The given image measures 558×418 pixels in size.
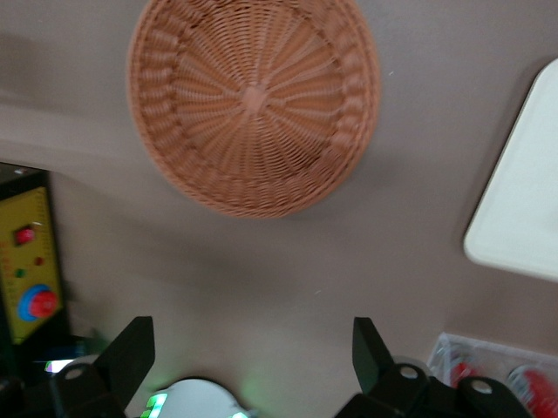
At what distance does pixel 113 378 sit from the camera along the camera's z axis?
0.113m

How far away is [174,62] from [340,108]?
21.5 cm

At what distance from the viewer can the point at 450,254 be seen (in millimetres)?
477

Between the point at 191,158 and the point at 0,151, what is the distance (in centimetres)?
31.6

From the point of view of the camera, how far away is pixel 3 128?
50.2 centimetres

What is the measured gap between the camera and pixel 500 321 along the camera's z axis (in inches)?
19.91

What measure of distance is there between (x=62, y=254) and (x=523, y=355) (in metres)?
0.765

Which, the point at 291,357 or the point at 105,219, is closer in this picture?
the point at 105,219

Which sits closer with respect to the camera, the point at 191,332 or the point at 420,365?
the point at 420,365

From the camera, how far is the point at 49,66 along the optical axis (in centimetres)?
45.9

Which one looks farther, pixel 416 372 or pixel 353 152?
pixel 353 152

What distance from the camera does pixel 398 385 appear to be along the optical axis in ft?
0.321

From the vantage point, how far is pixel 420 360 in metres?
0.551

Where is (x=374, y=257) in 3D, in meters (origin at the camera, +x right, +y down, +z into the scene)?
(0.136, 0.064, 0.495)

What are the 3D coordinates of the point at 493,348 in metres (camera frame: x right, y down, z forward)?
(0.330, 0.211, 0.523)

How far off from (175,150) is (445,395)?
0.418m

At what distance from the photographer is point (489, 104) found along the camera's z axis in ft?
1.313

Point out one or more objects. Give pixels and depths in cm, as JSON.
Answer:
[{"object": "basket", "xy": [253, 97], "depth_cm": 42.9}]
